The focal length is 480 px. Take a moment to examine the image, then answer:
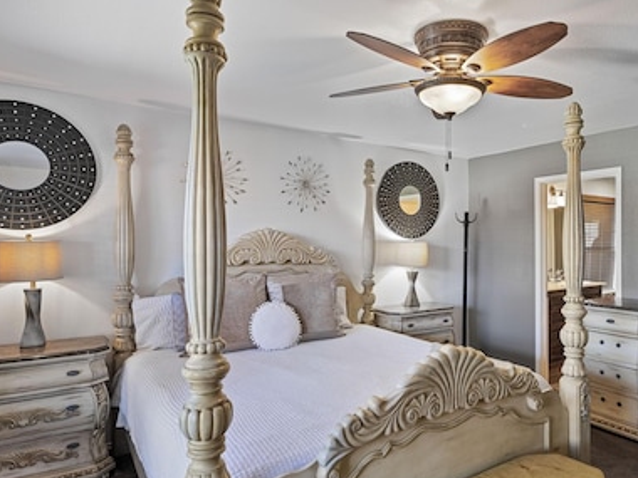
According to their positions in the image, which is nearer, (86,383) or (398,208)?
(86,383)

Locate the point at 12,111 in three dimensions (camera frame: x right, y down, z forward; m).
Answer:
(-1.84, -0.78, 3.36)

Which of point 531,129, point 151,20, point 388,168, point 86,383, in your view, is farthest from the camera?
point 388,168

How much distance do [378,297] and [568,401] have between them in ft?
8.22

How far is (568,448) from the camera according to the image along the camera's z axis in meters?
2.28

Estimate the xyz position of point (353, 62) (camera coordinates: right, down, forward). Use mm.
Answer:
(202, -936, 2590)

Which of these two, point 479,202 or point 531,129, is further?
point 479,202

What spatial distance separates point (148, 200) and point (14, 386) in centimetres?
144

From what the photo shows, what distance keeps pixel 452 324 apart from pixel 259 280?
2.12 metres

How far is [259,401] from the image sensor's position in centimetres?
218

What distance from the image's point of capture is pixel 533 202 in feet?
14.6

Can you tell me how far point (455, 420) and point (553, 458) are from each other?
0.57m

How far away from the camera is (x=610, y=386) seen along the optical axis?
10.7ft

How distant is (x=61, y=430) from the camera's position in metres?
2.98

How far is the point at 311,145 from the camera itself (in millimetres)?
4346

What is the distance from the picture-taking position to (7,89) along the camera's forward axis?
11.0ft

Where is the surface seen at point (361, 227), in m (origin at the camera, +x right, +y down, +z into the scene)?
(0.43, -0.11, 4.54)

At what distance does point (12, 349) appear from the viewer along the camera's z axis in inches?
123

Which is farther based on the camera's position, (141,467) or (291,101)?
(291,101)

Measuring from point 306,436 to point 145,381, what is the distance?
124 cm

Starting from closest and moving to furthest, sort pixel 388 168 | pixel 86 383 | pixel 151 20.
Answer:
1. pixel 151 20
2. pixel 86 383
3. pixel 388 168

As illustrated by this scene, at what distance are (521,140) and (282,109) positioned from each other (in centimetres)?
221

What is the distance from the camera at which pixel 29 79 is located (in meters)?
3.25
